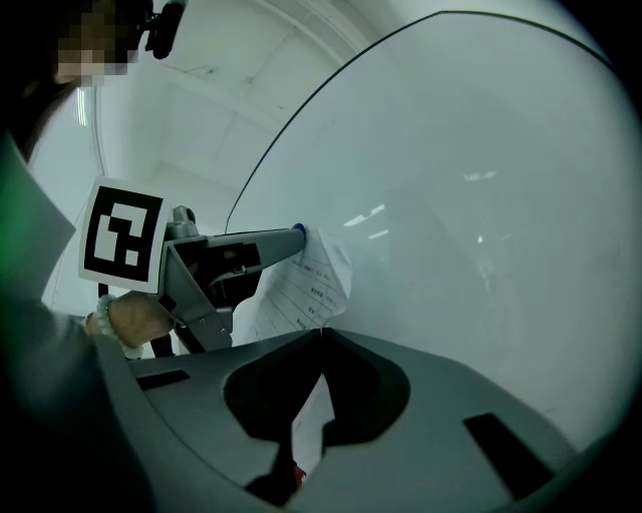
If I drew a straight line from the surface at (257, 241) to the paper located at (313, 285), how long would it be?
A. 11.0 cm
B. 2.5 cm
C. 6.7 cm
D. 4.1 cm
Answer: C
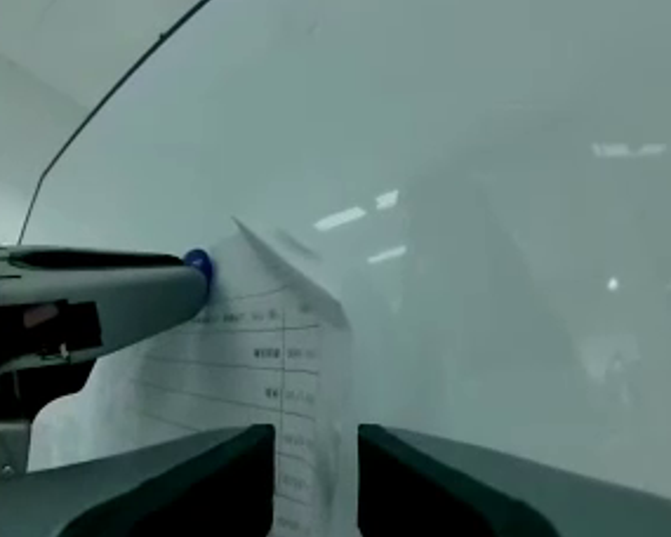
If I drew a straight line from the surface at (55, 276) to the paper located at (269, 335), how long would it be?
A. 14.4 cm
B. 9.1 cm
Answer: B
